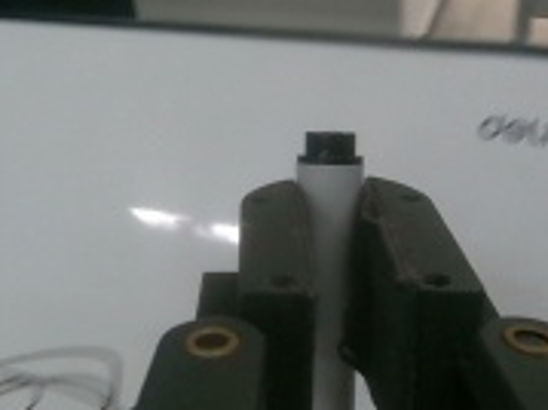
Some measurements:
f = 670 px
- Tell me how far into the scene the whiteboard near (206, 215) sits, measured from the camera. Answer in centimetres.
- 19.2 cm or so.
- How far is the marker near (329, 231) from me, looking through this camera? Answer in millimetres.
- It's 104 mm away.
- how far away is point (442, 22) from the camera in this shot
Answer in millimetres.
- Maybe 2020 mm.
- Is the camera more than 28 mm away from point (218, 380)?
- Yes.
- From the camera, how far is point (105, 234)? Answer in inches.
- It's 8.0 in away.
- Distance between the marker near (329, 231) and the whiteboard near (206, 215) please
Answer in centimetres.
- roughly 9.3 cm
